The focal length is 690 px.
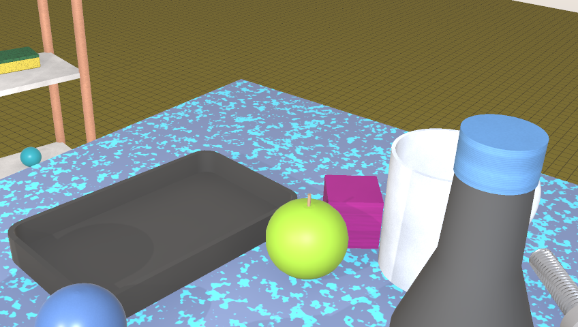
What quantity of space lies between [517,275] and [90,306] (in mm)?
266

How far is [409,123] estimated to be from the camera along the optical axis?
2.81 m

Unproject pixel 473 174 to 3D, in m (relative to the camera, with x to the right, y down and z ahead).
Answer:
(0.064, 0.004, 0.236)

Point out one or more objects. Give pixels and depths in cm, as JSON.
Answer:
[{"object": "bolt", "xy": [557, 284], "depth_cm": 50.3}, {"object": "block", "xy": [357, 207], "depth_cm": 55.7}, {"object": "tray", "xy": [150, 229], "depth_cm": 58.3}]

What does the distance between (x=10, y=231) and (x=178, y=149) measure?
22.5 cm

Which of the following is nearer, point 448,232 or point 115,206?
point 448,232

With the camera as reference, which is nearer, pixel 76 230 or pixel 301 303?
pixel 301 303

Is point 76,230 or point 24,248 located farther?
point 76,230

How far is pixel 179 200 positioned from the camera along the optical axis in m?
0.63

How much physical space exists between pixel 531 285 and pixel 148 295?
29.6 centimetres

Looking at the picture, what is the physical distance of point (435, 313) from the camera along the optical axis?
260mm

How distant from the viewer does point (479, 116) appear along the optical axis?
0.821ft

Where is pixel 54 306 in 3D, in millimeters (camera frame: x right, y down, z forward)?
(-142, 87, 417)

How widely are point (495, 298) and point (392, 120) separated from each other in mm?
2609

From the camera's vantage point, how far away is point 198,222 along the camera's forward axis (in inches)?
23.48

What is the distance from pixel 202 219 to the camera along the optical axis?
1.973ft

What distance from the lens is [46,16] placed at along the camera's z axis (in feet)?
4.70

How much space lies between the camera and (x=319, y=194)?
653 millimetres
